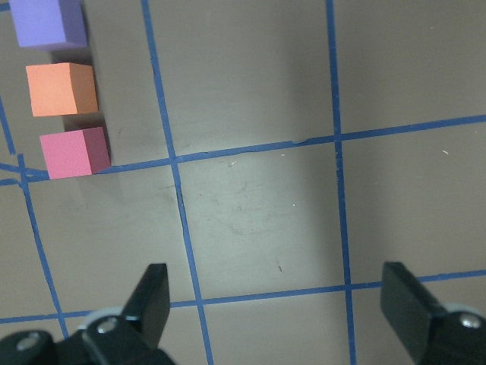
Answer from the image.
Sideways distance, fingertips to the pink block at pixel column 77, row 152? I need it in cm. -> left by 24.5 centimeters
For alignment with the purple block at pixel column 48, row 24, how should the TCP move across and up or down in its own frame? I need it in cm. -> left by 26.1 centimeters, then up by 16.8 centimeters
by how far is the orange block at pixel column 61, row 87 above or below the gripper axis in the wrist cam image
I need it in cm. -> up by 9.4 centimeters
